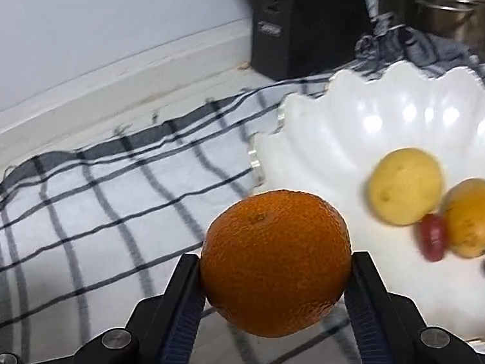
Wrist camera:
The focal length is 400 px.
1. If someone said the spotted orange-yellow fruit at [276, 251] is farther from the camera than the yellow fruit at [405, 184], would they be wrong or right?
Wrong.
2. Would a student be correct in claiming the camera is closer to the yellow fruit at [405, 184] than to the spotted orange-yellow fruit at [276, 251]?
No.
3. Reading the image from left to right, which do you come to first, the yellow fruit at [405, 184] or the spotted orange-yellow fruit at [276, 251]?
The spotted orange-yellow fruit.
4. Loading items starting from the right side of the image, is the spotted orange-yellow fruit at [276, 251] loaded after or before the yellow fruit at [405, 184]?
After.
